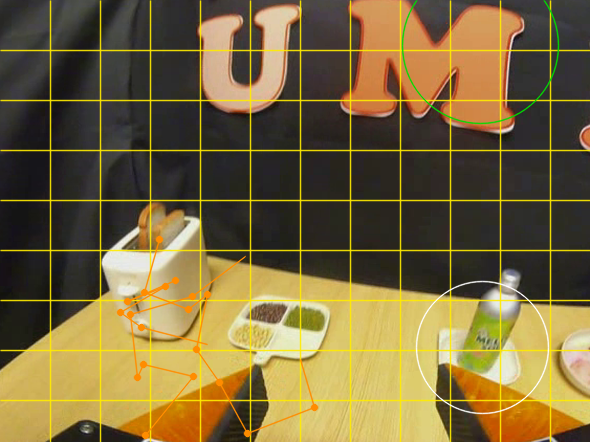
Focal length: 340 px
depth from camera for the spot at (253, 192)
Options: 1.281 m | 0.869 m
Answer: 0.869 m
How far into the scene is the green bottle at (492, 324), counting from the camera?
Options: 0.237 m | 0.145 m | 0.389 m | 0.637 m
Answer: 0.389 m
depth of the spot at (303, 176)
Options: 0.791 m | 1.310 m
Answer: 0.791 m
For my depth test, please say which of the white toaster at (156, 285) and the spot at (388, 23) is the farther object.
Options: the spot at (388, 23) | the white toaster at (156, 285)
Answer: the spot at (388, 23)
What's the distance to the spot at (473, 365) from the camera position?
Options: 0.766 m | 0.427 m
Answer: 0.427 m
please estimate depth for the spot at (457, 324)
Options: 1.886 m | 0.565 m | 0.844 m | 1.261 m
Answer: 0.565 m
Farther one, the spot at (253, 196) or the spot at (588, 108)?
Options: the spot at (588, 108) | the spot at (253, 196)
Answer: the spot at (253, 196)
